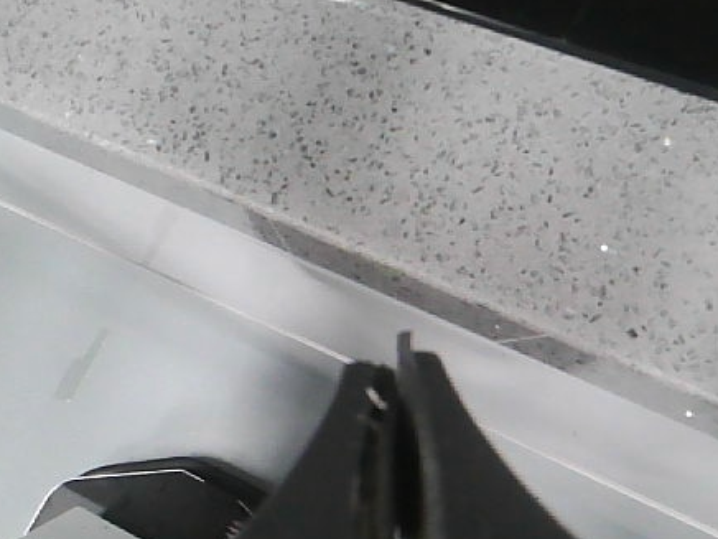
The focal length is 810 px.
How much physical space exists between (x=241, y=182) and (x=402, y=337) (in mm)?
79

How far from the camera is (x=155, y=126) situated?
0.270 meters

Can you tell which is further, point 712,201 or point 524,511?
point 712,201

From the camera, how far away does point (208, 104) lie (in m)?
0.269

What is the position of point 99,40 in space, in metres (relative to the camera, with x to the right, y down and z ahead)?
(-0.091, -0.081, 0.284)

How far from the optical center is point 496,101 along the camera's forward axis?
10.02 inches

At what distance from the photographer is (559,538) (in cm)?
7.3

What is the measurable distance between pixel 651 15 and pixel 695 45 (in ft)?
0.055

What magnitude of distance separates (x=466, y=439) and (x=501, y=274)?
151 mm

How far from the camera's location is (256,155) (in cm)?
26.1

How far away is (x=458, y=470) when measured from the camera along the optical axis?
0.277 feet

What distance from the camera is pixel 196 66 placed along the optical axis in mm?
275

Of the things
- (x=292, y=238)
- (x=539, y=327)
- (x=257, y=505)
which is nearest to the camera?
(x=539, y=327)

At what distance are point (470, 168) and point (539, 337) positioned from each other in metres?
0.055

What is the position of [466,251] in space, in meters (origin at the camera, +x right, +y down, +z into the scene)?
(0.032, -0.005, 0.241)

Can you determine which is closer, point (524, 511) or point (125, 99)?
point (524, 511)

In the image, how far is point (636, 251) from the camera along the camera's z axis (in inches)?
9.19

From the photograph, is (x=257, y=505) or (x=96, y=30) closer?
(x=96, y=30)

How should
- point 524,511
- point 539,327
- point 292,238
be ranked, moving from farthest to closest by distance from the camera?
1. point 292,238
2. point 539,327
3. point 524,511

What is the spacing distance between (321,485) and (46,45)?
0.250 meters

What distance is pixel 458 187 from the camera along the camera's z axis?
248mm

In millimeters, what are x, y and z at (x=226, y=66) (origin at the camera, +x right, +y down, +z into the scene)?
(-45, -69, 273)

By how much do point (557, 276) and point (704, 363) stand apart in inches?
1.76
